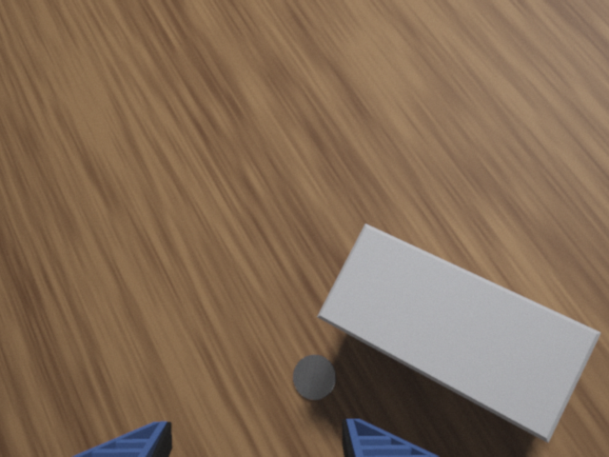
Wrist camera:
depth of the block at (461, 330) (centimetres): 25.5
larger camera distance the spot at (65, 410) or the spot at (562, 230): spot at (65, 410)
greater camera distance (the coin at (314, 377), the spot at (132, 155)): spot at (132, 155)
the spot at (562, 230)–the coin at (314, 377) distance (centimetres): 14.8
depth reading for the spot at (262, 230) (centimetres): 36.3
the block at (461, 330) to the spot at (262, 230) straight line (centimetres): 14.5
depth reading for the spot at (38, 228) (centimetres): 40.9
